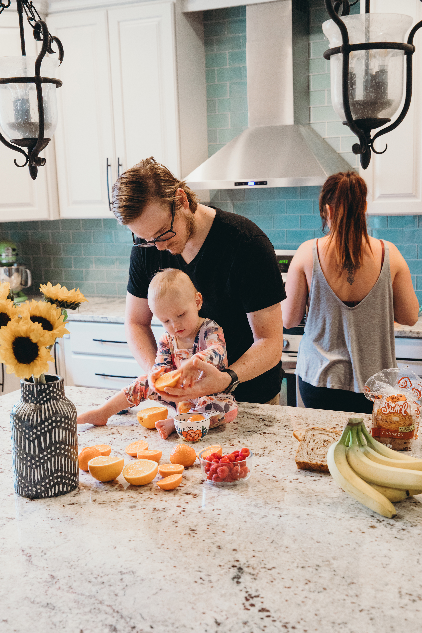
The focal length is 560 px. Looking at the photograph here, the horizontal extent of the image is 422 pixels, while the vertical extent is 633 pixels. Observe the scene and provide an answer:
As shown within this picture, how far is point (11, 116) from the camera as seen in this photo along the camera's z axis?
4.25 feet

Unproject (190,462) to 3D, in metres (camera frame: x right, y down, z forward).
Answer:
(-0.05, 0.35, 1.35)

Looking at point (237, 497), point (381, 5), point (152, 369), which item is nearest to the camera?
point (237, 497)

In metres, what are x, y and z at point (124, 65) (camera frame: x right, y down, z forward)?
(-0.51, -1.49, 3.29)

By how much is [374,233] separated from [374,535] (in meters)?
2.56

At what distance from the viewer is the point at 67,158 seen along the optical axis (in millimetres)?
3564

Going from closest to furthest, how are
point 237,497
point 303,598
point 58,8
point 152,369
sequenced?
point 303,598 → point 237,497 → point 152,369 → point 58,8

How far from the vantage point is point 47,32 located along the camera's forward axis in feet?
4.19

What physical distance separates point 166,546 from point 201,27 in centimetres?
336

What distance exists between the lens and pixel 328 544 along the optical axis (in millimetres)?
1012

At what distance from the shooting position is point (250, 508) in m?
1.15

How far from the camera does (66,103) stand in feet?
11.4

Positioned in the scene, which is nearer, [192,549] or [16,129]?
[192,549]

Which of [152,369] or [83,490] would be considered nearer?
[83,490]

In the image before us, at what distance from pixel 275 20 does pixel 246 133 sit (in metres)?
0.61

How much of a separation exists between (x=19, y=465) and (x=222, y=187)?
222 centimetres

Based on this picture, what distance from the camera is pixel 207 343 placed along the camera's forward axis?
174 cm

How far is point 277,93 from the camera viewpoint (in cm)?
318

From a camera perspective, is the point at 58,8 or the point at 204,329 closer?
the point at 204,329

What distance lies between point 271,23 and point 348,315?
72.4 inches

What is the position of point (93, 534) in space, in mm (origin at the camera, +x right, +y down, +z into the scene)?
(-226, 420, 1073)

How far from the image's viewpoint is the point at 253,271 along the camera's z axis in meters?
1.78

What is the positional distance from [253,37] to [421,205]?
1.33 meters
